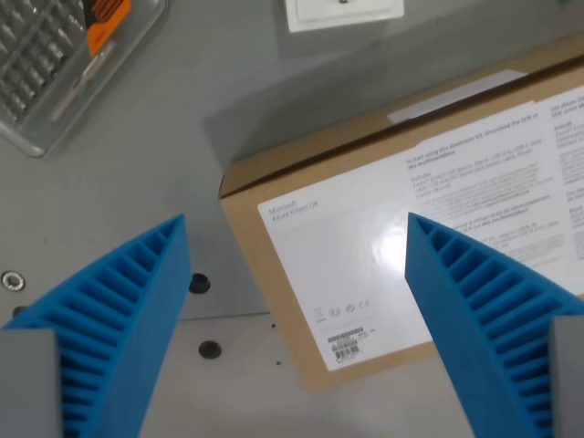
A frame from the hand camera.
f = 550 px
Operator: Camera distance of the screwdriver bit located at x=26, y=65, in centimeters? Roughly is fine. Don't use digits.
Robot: thirty-three centimetres
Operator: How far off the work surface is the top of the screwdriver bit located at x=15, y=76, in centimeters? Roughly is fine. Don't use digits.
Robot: two centimetres
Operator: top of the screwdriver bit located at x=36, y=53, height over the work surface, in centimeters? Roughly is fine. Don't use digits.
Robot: two centimetres
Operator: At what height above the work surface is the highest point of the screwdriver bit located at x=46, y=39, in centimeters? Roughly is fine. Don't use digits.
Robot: two centimetres
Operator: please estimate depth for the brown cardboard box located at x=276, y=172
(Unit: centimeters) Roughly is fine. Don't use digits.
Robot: thirty-one centimetres
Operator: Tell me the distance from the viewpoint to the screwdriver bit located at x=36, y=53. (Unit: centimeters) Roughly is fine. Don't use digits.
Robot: thirty-two centimetres
